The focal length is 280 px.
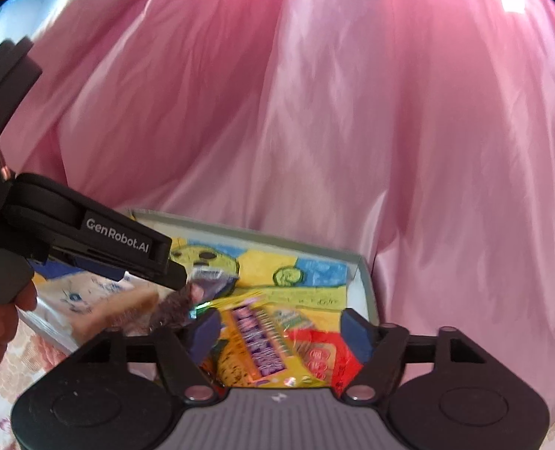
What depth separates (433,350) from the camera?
0.240 ft

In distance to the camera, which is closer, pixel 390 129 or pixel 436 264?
pixel 390 129

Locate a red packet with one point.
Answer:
(321, 354)

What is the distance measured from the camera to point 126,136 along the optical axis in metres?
0.35

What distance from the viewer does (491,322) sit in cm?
25.7

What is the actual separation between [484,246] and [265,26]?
487mm

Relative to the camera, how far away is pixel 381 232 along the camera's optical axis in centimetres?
31.0

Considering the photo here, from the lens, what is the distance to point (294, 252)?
1.113 feet

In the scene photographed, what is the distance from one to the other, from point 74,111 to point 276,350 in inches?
15.21

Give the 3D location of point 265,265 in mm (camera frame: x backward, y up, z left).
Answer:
(-323, -48, 14)

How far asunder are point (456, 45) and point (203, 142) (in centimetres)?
43.4

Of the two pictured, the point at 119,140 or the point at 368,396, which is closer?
the point at 368,396

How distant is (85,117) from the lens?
0.940 feet

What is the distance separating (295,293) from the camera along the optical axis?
11.12 inches

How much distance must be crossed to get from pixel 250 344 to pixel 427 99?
35.9 cm

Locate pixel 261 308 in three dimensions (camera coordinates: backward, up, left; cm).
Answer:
(-19.4, -6.1, 1.2)

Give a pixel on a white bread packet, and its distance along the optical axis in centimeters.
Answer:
[81, 304], 15.1 centimeters

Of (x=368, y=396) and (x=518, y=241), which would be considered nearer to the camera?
(x=368, y=396)

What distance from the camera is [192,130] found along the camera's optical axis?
1.405 ft
